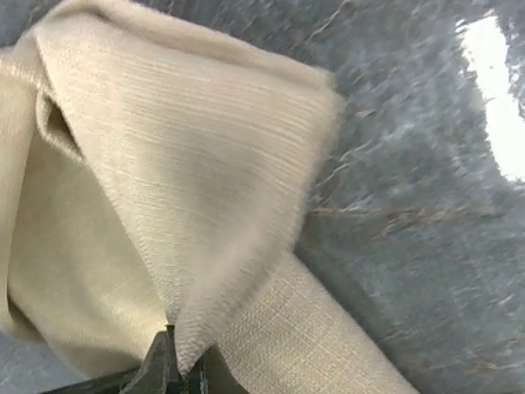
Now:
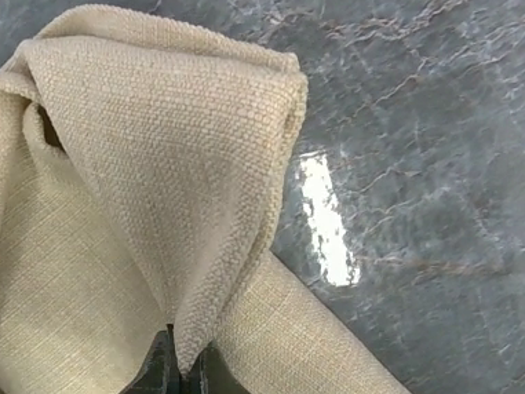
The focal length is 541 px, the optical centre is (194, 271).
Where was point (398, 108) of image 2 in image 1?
[337, 40]
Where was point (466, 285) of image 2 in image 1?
[449, 232]
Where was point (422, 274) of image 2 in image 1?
[394, 223]
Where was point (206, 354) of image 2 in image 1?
on the gripper
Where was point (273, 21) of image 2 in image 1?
out of view
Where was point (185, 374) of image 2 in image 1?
on the gripper
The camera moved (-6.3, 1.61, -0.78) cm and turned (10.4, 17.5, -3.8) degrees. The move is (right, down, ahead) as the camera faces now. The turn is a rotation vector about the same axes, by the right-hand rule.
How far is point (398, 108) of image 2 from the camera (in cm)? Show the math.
Match in image 1: (337, 40)
Lens distortion: small
Without the rotation = (337, 40) rotated by (-10.4, -17.5, 3.8) degrees = (176, 159)
Parallax in x = 176 - 398 = -222 px
Pixels from centre = 176 - 194 = -18 px
Depth = (focal length × move right - pixels from centre × move ahead) / parallax = (541 × (-6.3) - (-18) × (-0.78)) / (-222) = (-3408.3 - 14.04) / (-222) = -3422.34 / (-222) = 15.4 cm
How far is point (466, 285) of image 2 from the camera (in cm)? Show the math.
Match in image 1: (449, 232)
Lens distortion: small
Without the rotation = (449, 232) rotated by (-10.4, -17.5, 3.8) degrees = (267, 341)
Parallax in x = 267 - 466 = -199 px
Pixels from centre = 267 - 194 = 73 px
Depth = (focal length × move right - pixels from centre × move ahead) / parallax = (541 × (-6.3) - 73 × (-0.78)) / (-199) = (-3408.3 - (-56.94)) / (-199) = -3351.36 / (-199) = 16.8 cm
